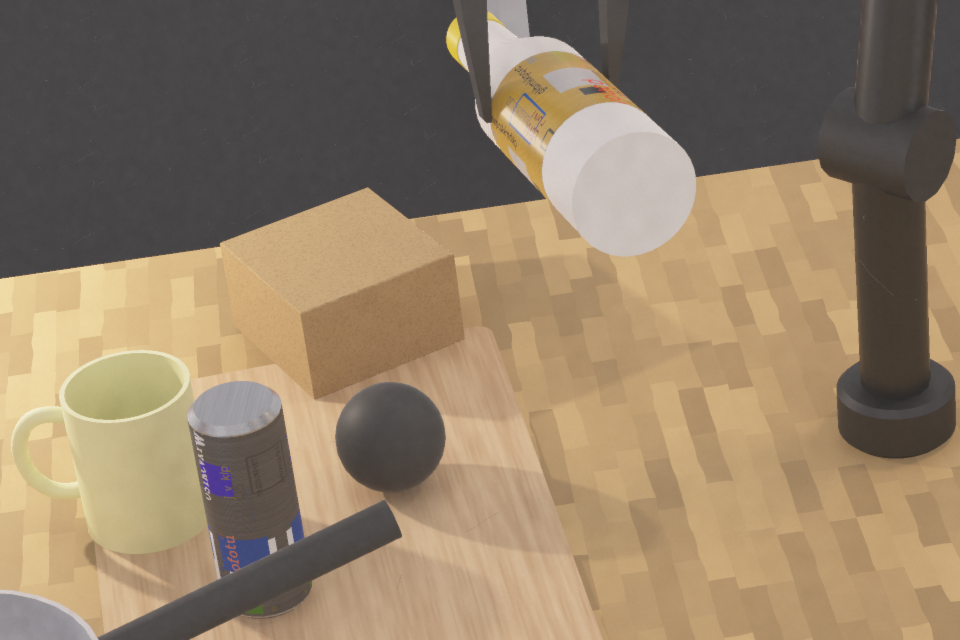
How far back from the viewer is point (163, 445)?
5.531ft

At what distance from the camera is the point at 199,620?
149.6 centimetres

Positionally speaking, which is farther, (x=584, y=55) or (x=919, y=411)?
(x=584, y=55)

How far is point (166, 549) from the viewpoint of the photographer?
67.69 inches

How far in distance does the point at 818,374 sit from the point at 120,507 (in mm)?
445

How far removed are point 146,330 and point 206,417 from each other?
362 millimetres

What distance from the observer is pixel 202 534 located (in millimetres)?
1729

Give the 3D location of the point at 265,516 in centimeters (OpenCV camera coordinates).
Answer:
(-12.0, 11.0, 161.1)

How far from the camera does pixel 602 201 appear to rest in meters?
1.292

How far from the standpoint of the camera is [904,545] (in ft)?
5.414

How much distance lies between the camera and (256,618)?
1649 millimetres

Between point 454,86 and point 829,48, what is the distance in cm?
52.8

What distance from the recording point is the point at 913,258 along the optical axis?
166.7cm

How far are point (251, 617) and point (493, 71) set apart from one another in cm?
40.9

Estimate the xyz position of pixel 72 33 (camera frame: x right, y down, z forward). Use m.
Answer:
(-0.613, -0.431, 4.334)

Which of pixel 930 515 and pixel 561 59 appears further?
pixel 930 515

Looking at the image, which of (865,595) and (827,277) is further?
(827,277)
